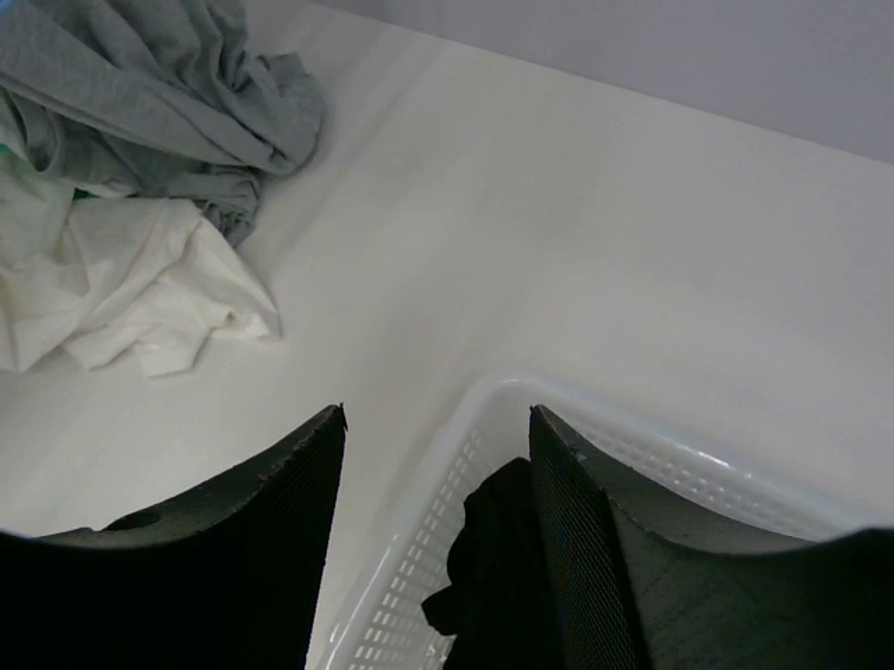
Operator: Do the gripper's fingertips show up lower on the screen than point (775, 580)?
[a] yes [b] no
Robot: [b]
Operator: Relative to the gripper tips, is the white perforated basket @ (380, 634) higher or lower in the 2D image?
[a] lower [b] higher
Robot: [a]
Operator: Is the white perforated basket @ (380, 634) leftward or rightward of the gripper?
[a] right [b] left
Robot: [b]
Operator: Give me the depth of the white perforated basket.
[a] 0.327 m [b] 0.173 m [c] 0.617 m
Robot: [a]
